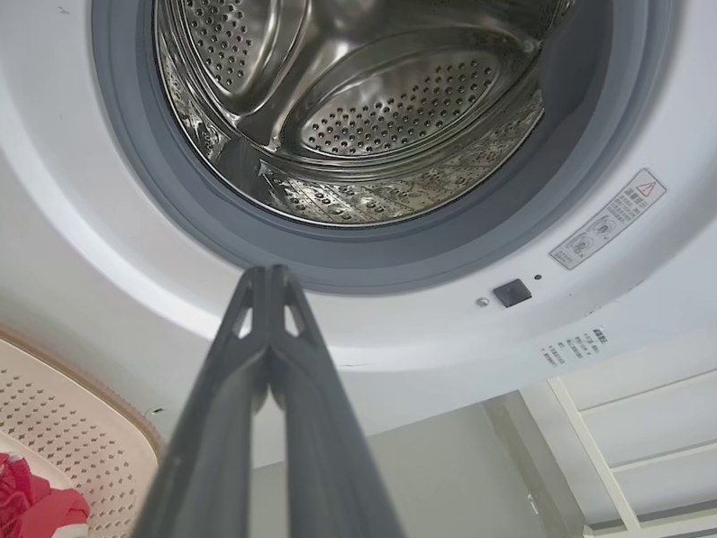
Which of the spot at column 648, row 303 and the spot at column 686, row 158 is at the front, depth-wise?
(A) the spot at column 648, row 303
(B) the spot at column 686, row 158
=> B
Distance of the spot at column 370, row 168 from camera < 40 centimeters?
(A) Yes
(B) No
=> B
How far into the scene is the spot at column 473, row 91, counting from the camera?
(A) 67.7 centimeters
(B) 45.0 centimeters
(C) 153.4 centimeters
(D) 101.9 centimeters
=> A
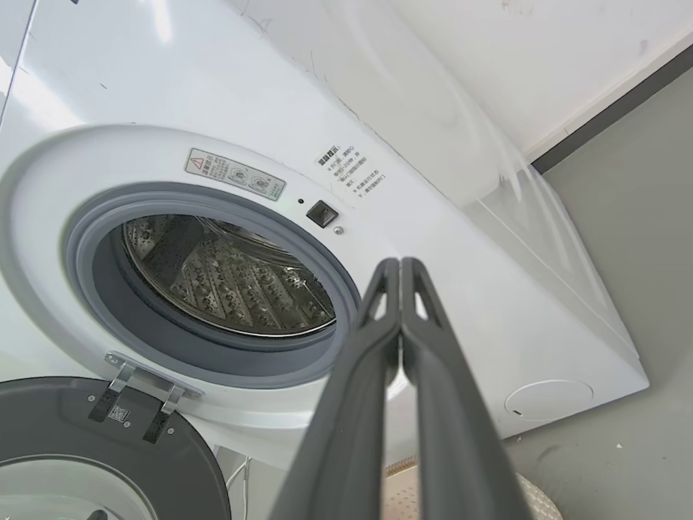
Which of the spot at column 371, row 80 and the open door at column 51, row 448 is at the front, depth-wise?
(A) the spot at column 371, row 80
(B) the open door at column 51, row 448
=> A
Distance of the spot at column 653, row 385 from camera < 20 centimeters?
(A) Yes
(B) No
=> B
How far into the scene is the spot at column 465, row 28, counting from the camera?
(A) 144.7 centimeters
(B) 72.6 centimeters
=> B
